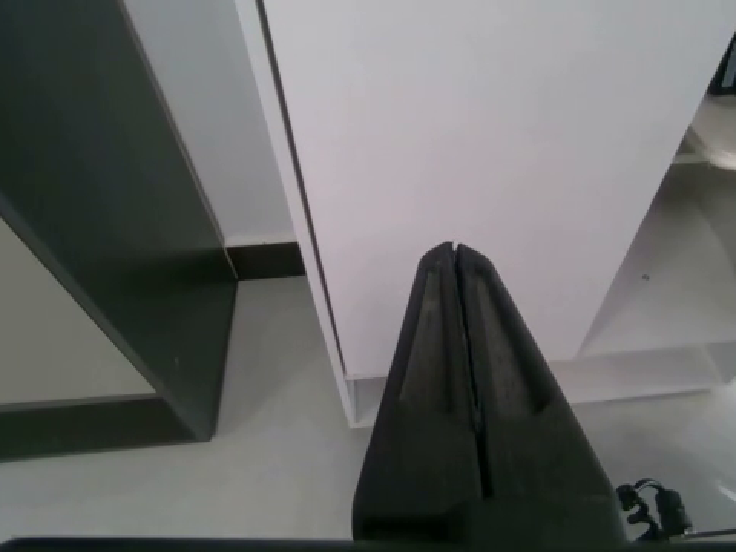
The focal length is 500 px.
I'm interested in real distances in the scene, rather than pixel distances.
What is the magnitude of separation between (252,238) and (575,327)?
0.47 m

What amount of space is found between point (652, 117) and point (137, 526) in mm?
647

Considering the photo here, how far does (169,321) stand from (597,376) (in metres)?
0.52

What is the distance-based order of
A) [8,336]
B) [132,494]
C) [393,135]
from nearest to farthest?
[393,135], [8,336], [132,494]

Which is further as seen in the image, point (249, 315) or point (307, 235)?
point (249, 315)

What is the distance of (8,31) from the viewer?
34.9 cm

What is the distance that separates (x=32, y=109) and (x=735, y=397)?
0.81 metres

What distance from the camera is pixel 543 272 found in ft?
1.32

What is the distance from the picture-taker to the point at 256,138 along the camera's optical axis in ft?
2.04

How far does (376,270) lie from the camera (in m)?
0.39

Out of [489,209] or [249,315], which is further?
[249,315]

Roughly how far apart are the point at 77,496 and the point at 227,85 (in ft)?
1.66

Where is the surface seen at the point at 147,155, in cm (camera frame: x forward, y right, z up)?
(53.2, -22.2, 12.2)

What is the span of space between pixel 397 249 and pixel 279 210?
372 millimetres

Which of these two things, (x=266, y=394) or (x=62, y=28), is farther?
(x=266, y=394)

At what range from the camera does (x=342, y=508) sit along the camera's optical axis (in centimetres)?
57.6

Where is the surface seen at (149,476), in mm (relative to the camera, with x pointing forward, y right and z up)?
(620, -260, -240)

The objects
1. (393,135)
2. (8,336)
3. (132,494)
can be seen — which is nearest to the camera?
(393,135)

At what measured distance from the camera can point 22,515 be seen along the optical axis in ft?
1.99

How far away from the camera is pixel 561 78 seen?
10.68 inches

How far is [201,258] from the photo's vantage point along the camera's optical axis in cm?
65.9

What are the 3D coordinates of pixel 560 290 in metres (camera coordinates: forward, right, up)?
(0.423, 0.168, -0.013)

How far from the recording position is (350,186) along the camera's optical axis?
32.8 centimetres
